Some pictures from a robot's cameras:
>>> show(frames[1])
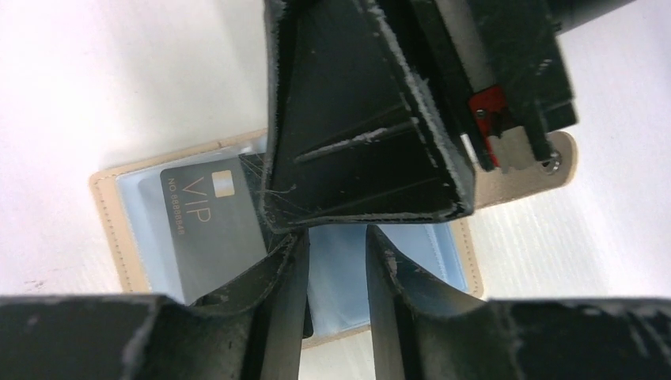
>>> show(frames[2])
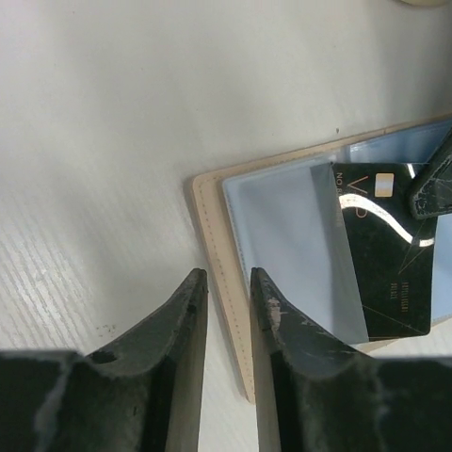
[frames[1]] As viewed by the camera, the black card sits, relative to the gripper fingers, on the left.
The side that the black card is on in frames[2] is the right.
